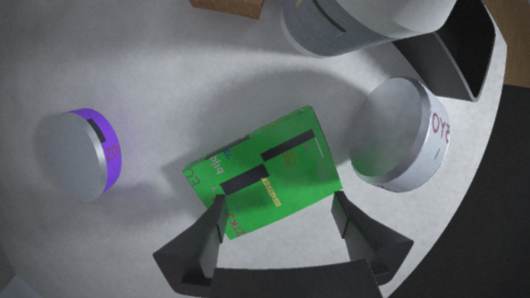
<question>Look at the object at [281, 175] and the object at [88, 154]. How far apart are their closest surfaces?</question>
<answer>6.4cm</answer>
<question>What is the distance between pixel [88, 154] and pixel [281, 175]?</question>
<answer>16.3cm</answer>
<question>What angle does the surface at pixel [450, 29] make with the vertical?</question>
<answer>90°</answer>
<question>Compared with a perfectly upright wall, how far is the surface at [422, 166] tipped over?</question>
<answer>72°</answer>
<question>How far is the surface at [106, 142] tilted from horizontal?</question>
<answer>90°</answer>
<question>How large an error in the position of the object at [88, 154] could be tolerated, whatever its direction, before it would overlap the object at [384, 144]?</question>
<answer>19.9cm</answer>
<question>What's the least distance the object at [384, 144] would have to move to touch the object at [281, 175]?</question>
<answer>1.4cm</answer>
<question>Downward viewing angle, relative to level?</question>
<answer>73°</answer>
